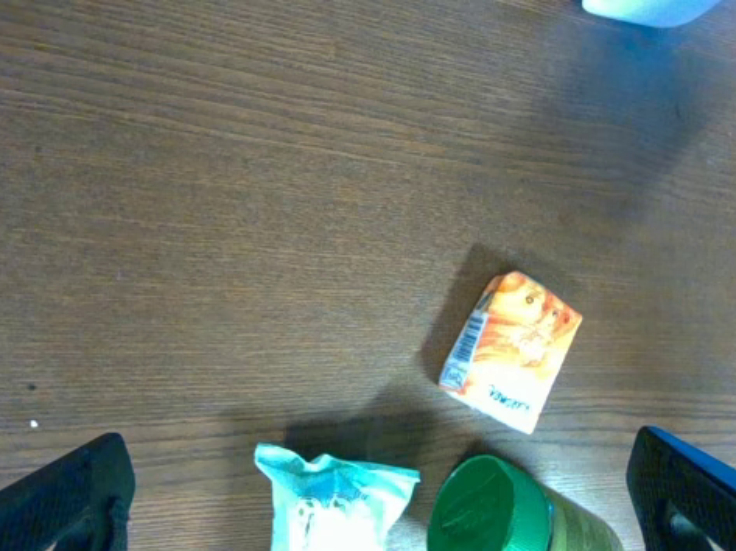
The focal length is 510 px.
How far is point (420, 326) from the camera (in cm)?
28.4
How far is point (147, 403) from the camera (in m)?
0.239
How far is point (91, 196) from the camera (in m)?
0.232
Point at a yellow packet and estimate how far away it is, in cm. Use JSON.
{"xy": [515, 336], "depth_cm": 27.3}
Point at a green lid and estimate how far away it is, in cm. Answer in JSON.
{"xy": [492, 526], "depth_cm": 23.8}
